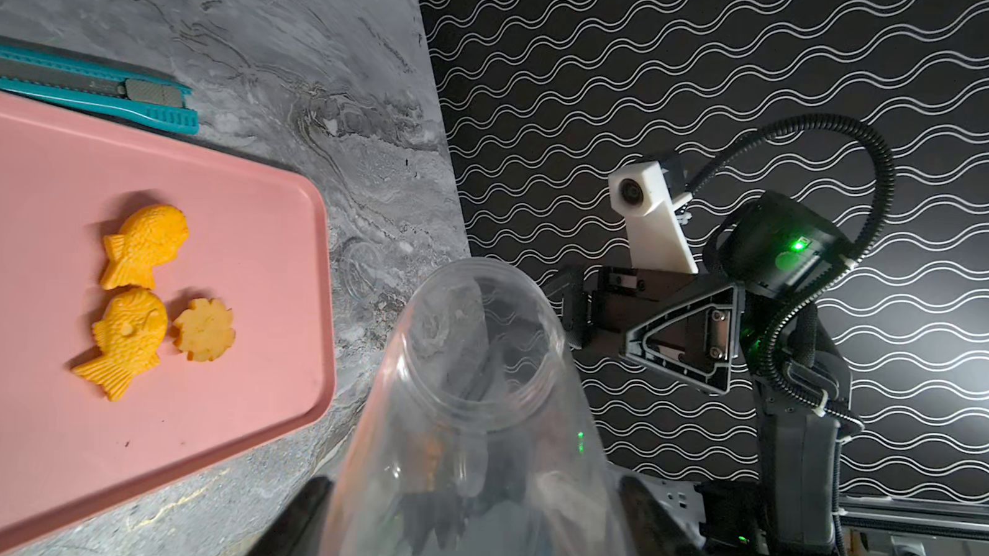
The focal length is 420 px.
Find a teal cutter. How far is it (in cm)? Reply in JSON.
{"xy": [86, 87], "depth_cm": 25.6}
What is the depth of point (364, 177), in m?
0.505
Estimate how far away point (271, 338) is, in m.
0.363
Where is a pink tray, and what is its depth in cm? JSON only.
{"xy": [16, 177], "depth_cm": 22.4}
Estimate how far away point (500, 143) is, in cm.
74.8
